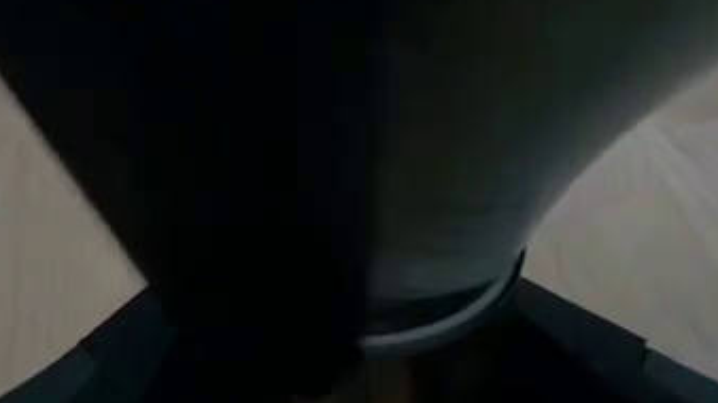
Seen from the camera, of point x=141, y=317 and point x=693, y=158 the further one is point x=693, y=158.
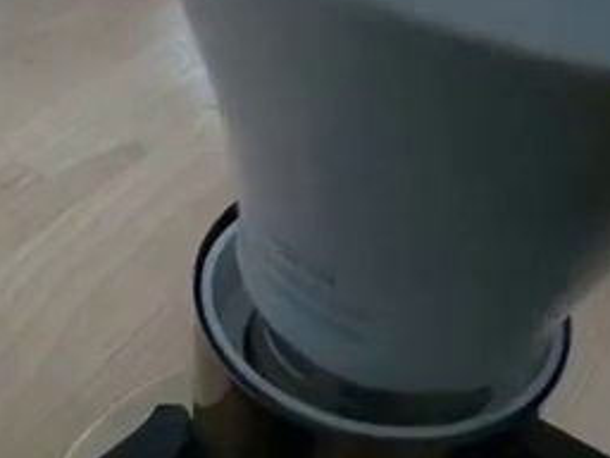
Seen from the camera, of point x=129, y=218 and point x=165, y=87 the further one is point x=165, y=87.
